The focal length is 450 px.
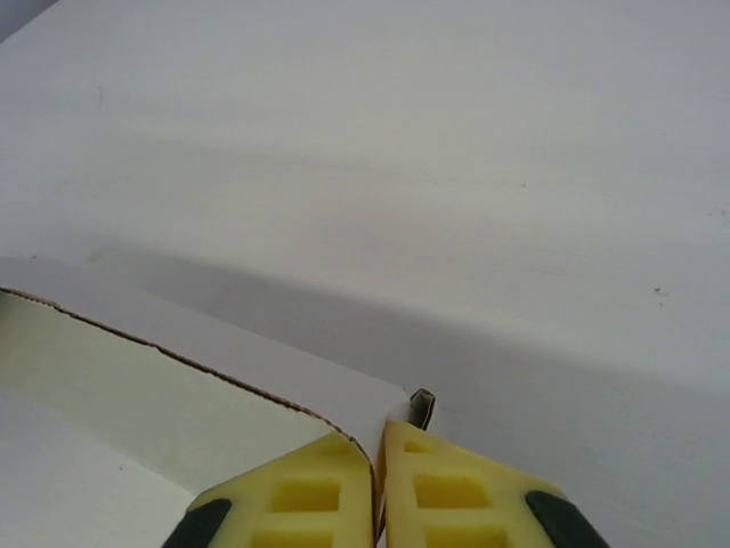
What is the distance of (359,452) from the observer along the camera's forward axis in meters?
0.08

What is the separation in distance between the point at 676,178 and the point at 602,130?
0.185ft

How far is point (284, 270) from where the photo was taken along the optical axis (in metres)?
0.27

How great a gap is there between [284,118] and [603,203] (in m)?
0.24

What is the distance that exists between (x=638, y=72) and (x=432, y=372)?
0.897ft

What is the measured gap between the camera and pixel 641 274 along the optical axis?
8.95 inches

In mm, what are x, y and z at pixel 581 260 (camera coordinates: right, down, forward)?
(114, -7, 237)

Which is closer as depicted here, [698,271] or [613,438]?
[613,438]

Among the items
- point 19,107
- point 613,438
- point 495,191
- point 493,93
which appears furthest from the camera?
point 19,107

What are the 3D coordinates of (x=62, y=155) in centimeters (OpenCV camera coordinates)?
(-26.2, -10.1, 37.9)

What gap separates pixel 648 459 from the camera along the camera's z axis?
179 mm

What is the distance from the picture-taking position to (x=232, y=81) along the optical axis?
0.40 m

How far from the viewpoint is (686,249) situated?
0.23 meters

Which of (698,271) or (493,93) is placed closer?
(698,271)

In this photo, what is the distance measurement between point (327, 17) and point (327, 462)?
1.542 feet

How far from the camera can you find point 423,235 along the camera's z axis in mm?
265

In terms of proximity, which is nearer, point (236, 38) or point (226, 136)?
point (226, 136)

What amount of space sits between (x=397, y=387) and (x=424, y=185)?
0.14 metres

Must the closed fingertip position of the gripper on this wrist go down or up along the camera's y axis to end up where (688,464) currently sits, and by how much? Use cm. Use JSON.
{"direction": "down", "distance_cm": 4.0}

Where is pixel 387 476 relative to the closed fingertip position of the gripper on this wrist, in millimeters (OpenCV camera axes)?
(2, -3, -23)

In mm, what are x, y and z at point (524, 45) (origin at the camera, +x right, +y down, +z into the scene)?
(128, -186, 360)

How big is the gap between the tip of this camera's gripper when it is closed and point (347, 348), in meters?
0.14

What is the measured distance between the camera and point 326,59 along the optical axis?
1.306 ft

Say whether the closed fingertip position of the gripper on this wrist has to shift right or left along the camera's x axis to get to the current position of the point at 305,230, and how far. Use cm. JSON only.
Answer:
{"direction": "left", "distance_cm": 4.0}

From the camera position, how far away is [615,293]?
223mm

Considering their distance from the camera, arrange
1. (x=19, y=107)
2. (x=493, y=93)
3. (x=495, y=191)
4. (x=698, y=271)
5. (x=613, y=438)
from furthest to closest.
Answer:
1. (x=19, y=107)
2. (x=493, y=93)
3. (x=495, y=191)
4. (x=698, y=271)
5. (x=613, y=438)

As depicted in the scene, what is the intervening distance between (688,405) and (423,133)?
226 millimetres
